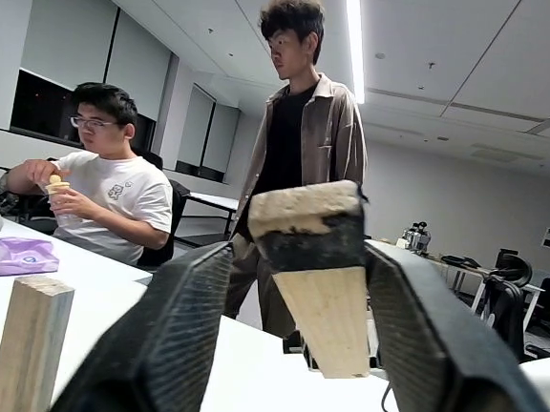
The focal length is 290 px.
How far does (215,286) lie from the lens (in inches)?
3.38

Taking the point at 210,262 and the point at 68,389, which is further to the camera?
the point at 210,262

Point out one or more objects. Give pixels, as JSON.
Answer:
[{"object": "panelled ceiling", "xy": [450, 50]}, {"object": "strip light", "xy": [352, 10]}]

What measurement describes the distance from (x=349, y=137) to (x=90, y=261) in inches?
33.90

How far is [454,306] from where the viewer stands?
0.06 meters

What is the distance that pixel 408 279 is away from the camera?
0.07m

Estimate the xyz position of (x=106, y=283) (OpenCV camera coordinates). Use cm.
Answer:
(-41.6, 19.4, 72.4)

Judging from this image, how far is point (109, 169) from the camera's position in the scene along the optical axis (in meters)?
1.14

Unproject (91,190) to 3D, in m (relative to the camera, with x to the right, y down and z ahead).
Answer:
(-0.685, -0.055, 1.127)

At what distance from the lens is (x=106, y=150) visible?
3.646 feet

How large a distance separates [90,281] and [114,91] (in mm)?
700

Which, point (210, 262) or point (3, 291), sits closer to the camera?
point (210, 262)

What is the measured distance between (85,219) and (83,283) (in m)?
0.49

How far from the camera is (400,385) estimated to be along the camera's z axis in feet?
0.21

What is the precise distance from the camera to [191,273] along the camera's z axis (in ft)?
0.24

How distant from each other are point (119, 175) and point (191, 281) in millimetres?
1203

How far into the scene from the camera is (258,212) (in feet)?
0.26

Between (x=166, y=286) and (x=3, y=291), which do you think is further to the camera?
(x=3, y=291)
